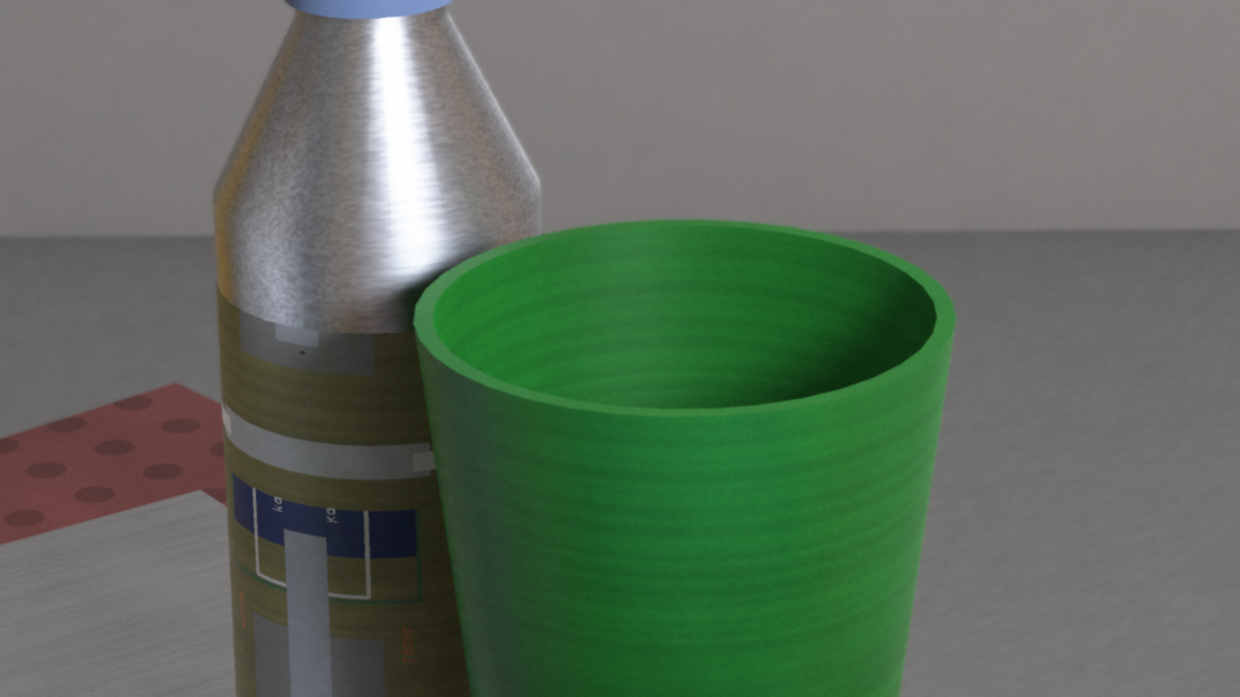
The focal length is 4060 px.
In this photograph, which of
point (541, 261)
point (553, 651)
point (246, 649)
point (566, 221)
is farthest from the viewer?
point (566, 221)

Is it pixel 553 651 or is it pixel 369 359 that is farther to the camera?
pixel 369 359

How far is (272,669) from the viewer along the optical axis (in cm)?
71.7

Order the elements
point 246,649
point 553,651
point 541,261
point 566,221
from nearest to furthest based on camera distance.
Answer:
1. point 553,651
2. point 541,261
3. point 246,649
4. point 566,221

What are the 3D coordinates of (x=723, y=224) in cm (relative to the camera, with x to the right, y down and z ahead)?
(1.7, -2.1, 68.4)

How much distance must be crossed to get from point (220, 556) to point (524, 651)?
0.201 meters

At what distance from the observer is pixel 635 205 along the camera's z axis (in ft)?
9.922

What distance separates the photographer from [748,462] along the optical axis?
0.612 meters

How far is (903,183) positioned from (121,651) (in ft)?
7.408

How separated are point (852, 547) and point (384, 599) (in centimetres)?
10.8

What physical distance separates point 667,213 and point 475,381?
240.9cm

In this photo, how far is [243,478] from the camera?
2.324ft

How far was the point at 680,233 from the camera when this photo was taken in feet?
2.245

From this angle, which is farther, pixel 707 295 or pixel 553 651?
pixel 707 295

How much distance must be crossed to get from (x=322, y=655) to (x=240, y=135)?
0.092m

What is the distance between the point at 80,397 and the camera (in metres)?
2.742

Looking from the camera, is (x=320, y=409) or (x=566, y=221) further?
(x=566, y=221)

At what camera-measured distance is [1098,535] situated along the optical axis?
2520 millimetres

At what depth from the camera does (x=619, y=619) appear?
625 millimetres

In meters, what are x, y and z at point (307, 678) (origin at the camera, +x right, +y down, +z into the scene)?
(-0.055, 0.058, 0.712)

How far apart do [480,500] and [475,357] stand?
0.139ft

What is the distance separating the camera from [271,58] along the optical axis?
2982 millimetres

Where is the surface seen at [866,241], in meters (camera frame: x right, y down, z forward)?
(0.183, -0.079, 3.010)
